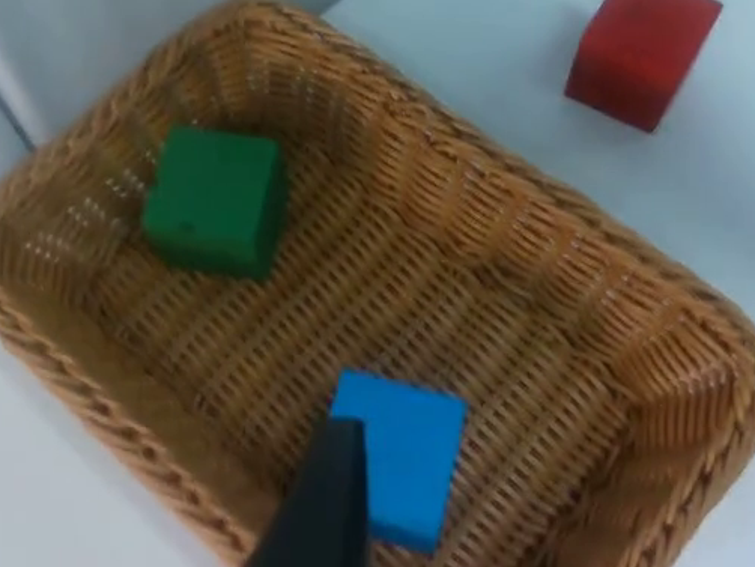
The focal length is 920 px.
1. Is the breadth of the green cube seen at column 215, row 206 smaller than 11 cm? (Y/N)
Y
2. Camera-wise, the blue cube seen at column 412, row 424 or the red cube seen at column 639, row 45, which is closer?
blue cube
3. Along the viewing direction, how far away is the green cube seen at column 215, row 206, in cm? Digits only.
38.8
